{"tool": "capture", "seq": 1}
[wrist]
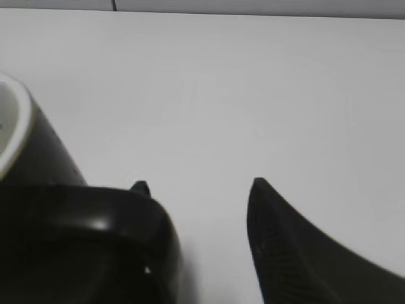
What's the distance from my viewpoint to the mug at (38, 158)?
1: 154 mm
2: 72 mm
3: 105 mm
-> 2
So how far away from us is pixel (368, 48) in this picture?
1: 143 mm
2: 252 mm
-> 2
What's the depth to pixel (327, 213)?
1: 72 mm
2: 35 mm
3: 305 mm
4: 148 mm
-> 4
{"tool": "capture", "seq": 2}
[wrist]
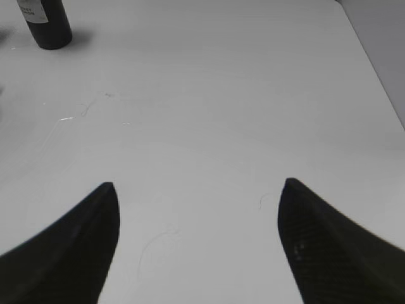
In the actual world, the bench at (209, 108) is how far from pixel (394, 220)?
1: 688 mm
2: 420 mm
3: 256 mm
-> 3
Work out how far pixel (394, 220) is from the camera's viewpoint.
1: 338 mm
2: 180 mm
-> 1
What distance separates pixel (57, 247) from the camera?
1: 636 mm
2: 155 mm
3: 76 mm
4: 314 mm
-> 3
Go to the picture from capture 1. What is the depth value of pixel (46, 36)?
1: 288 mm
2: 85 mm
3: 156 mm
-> 1
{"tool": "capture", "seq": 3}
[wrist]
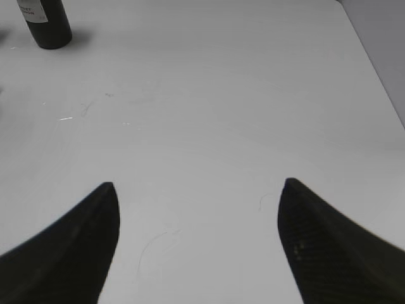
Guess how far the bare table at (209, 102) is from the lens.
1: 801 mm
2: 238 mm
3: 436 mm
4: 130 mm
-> 3
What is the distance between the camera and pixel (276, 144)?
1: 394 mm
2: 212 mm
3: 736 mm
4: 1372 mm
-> 1
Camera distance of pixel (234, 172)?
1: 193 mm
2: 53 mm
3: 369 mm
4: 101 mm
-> 3
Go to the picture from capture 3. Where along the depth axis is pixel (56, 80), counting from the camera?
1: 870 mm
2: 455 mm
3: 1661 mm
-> 2
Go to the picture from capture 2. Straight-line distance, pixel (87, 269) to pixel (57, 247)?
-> 18 mm.
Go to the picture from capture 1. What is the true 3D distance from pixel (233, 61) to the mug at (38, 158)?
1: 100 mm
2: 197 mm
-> 2
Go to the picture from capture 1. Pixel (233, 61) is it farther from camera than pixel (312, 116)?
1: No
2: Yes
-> 2
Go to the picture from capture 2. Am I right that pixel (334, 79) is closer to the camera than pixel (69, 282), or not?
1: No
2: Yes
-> 1
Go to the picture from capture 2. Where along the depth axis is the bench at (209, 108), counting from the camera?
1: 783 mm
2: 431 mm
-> 2
